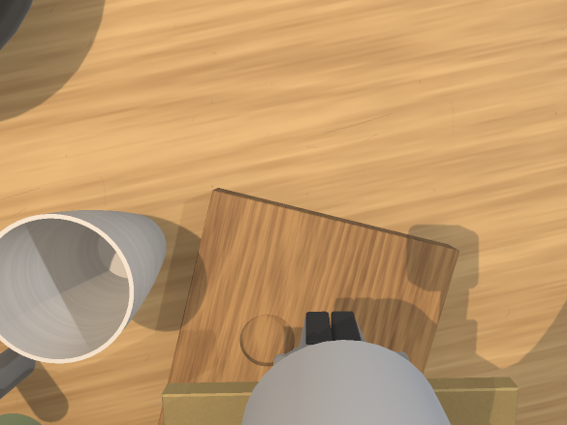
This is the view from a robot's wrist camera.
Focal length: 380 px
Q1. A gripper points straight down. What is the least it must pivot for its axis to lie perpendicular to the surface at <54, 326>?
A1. 84 degrees.

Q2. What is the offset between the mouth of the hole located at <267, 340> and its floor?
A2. 4 mm.

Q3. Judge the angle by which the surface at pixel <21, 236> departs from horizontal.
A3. 85 degrees.

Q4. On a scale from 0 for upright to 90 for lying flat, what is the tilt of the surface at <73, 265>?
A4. 11 degrees.

